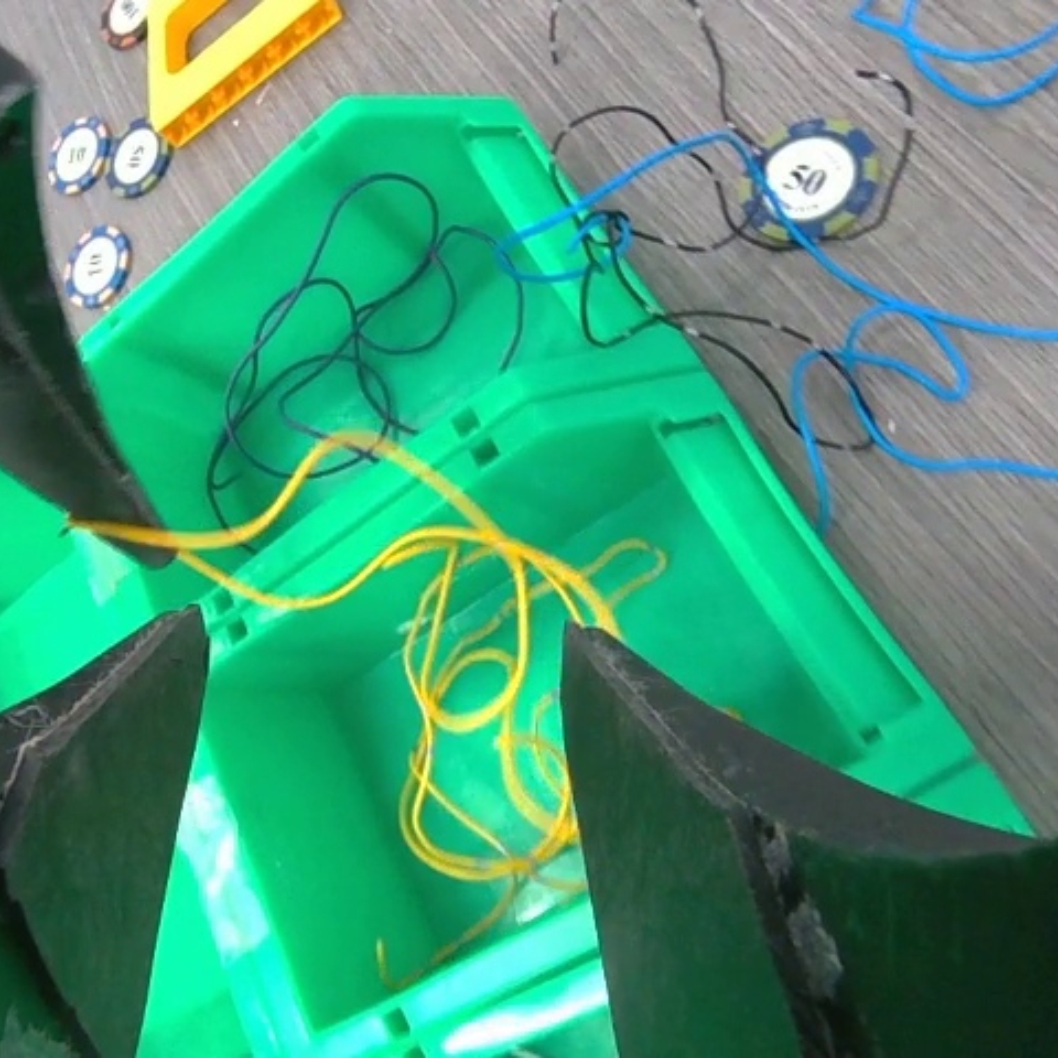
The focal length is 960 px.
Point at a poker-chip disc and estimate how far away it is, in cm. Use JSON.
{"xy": [98, 270], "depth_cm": 44.6}
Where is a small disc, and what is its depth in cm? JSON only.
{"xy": [84, 144], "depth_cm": 46.6}
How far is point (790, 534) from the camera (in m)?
0.25
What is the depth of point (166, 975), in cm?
36.0
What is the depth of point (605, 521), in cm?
30.4
